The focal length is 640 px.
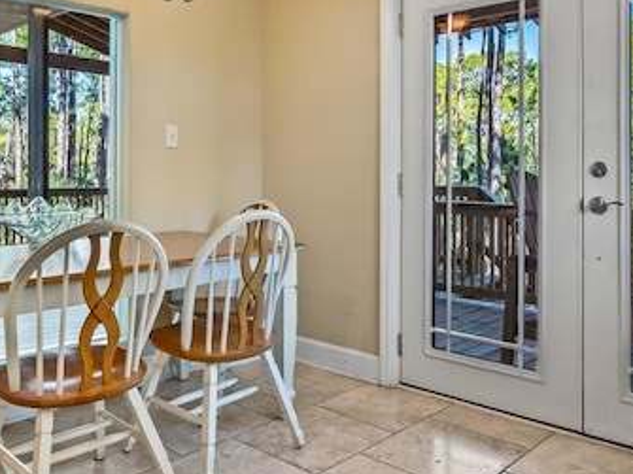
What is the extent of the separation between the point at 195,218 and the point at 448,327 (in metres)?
1.44

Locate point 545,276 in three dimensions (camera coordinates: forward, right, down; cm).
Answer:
(270, 95, 16)

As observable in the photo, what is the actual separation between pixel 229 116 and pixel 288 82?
0.39 m

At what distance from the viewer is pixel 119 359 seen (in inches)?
81.7

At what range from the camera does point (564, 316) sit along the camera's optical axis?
2662mm

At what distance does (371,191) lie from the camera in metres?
3.25

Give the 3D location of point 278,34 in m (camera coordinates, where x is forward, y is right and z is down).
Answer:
(3.62, -0.22, -1.18)

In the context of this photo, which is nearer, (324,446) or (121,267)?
(121,267)

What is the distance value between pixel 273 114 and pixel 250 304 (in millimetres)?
1462

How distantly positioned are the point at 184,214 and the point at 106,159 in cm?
50

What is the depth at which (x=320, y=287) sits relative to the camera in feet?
11.6

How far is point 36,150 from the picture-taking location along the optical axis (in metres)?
2.97

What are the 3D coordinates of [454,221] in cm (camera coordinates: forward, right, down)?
(299, 64, -8)

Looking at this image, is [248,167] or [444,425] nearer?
[444,425]

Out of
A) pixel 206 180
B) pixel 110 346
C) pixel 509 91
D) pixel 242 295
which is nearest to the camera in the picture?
pixel 110 346

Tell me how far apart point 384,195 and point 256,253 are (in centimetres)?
81

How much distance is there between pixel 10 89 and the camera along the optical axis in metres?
2.86

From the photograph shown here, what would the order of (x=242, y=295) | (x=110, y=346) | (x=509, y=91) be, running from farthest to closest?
(x=509, y=91), (x=242, y=295), (x=110, y=346)

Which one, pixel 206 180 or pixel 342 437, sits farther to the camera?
pixel 206 180

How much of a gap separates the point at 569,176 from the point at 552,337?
662 millimetres

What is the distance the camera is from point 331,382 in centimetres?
332

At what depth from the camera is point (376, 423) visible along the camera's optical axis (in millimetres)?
2792

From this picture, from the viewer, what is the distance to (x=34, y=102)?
2.94m
